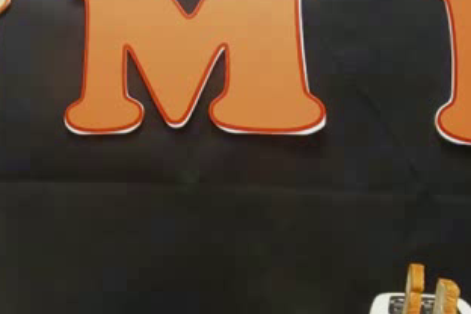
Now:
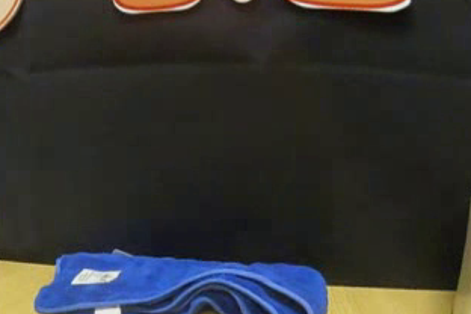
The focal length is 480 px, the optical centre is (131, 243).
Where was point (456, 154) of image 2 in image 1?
[363, 259]
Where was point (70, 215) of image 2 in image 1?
[23, 308]
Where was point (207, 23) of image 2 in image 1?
[145, 144]
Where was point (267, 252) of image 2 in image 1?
out of view
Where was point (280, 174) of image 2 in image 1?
[204, 279]
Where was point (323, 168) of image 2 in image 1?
[242, 273]
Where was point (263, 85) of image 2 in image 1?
[190, 201]
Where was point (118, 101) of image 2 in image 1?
[66, 212]
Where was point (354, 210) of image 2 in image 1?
[269, 309]
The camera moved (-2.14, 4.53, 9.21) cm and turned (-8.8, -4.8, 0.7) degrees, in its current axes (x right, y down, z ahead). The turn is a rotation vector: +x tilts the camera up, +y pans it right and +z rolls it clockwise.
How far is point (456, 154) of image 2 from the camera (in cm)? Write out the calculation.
Match in image 1: (363, 259)
Lens distortion: too large to triangulate
Depth by eye ≈ 43.3 cm
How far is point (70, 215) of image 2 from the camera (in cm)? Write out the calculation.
Match in image 1: (23, 308)
Lens distortion: too large to triangulate
Depth by eye ≈ 63.2 cm
